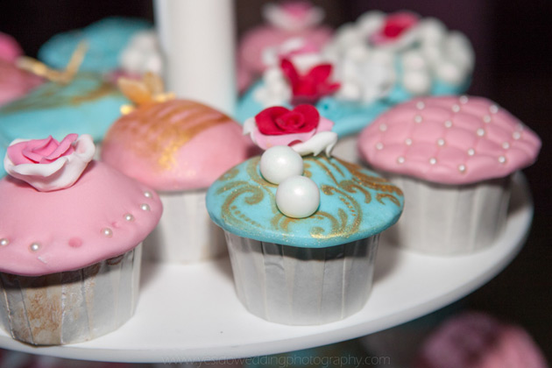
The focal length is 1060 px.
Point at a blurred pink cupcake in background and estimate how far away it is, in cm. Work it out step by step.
Location: (175, 165)
Opposite edges: (151, 74), (200, 259)
Apparent size = sqrt((200 - 151)^2 + (259 - 74)^2) = 191 px
Physical size ≈ 7.7 cm
Depth = focal length * physical size / apparent size = 1060 * 7.7 / 191 = 42.7 cm
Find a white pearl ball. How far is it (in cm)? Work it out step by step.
Location: (298, 197)
Opposite edges: (276, 197), (319, 196)
Apparent size = sqrt((319 - 276)^2 + (197 - 196)^2) = 43 px
Physical size ≈ 1.5 cm
Depth = focal length * physical size / apparent size = 1060 * 1.5 / 43 = 37.0 cm
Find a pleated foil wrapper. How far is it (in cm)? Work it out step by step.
Location: (302, 279)
Opposite edges: (234, 278), (371, 281)
Apparent size = sqrt((371 - 234)^2 + (281 - 278)^2) = 137 px
Physical size ≈ 5.0 cm
Depth = focal length * physical size / apparent size = 1060 * 5.0 / 137 = 38.7 cm
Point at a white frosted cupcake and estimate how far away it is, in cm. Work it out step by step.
Location: (301, 221)
Opposite edges: (286, 109), (315, 322)
Apparent size = sqrt((315 - 286)^2 + (322 - 109)^2) = 215 px
Physical size ≈ 7.8 cm
Depth = focal length * physical size / apparent size = 1060 * 7.8 / 215 = 38.5 cm
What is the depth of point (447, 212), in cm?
43.2
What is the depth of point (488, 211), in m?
0.437
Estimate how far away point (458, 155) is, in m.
0.418
